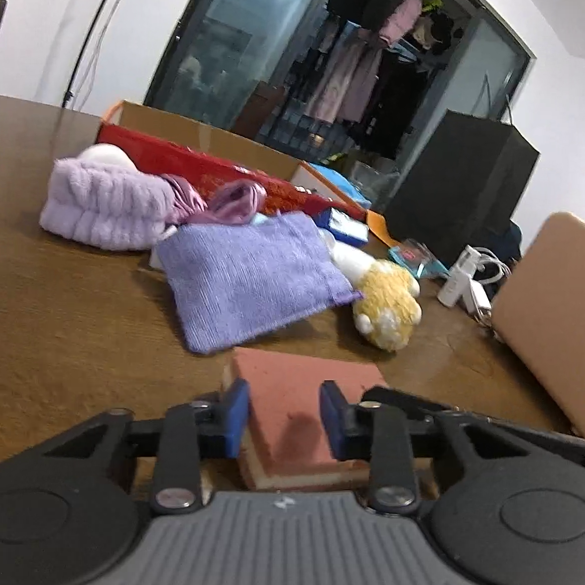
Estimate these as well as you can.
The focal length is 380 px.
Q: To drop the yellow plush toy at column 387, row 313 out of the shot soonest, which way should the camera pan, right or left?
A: left
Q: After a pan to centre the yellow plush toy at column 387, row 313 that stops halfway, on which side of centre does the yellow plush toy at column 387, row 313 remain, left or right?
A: right
